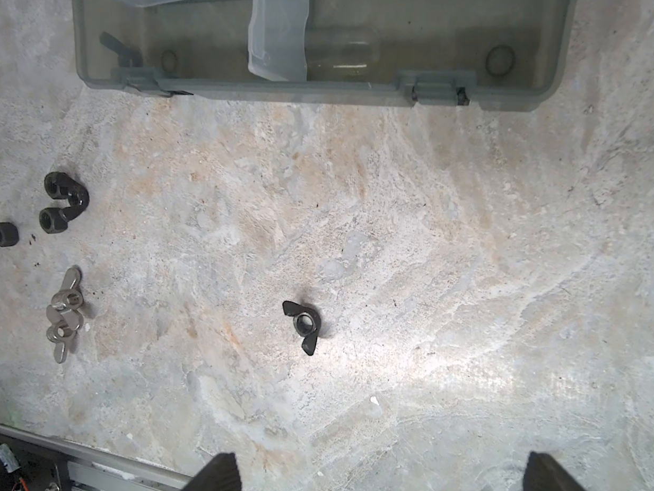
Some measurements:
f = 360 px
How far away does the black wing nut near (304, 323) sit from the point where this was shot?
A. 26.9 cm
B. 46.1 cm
A

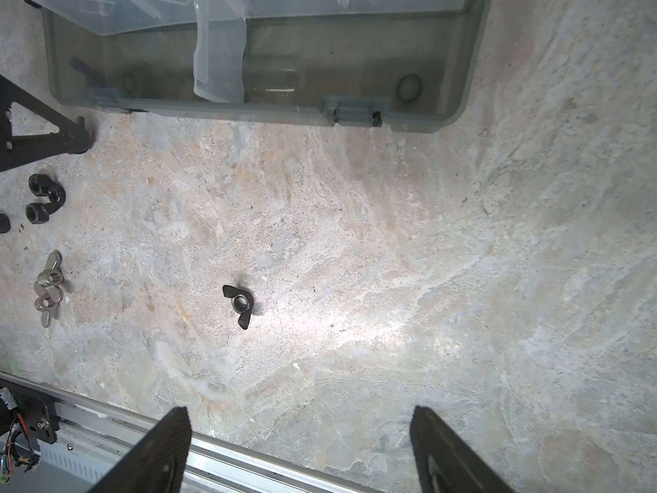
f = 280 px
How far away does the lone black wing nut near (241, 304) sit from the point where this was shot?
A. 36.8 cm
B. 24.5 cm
B

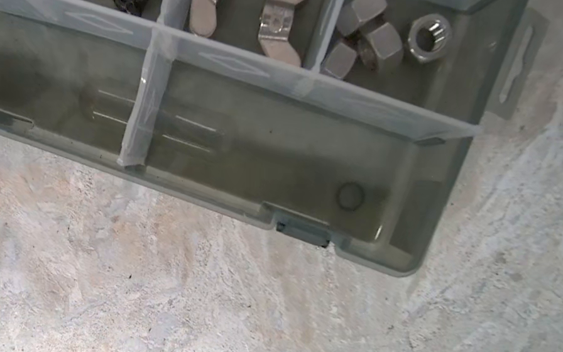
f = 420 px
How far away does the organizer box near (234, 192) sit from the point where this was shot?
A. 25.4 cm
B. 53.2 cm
A

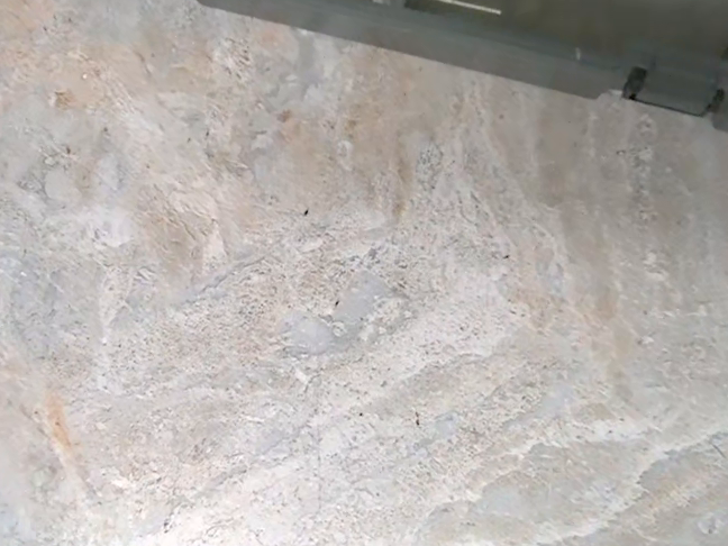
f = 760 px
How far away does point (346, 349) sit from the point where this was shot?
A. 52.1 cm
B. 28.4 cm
B

